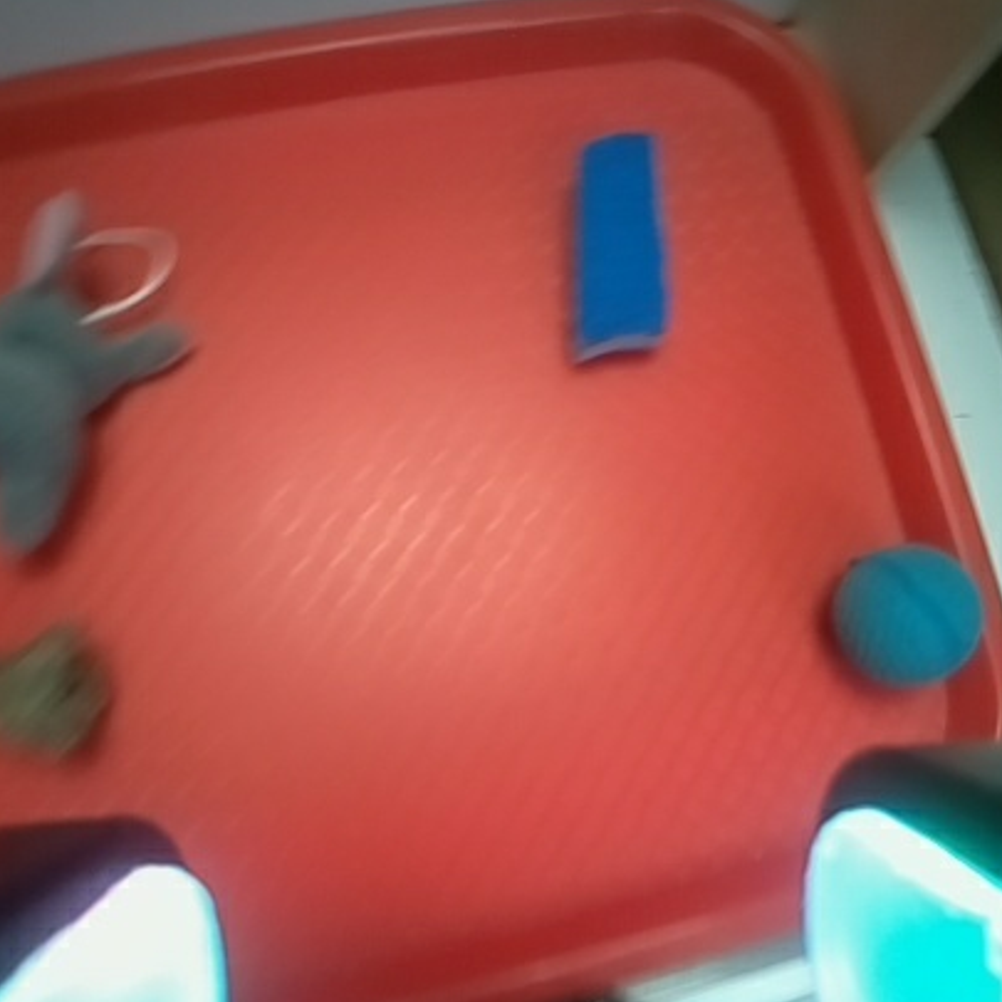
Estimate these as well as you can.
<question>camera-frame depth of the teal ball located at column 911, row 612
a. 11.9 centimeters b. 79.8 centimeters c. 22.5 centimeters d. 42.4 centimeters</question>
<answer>c</answer>
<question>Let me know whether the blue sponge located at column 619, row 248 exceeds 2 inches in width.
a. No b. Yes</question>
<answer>a</answer>
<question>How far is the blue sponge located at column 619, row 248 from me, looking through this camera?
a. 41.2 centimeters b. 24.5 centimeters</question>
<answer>b</answer>
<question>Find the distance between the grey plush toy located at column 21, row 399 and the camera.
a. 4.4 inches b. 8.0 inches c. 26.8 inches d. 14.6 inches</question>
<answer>b</answer>
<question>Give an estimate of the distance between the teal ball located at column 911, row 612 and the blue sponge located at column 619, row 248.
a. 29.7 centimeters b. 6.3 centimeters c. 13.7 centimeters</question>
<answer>c</answer>
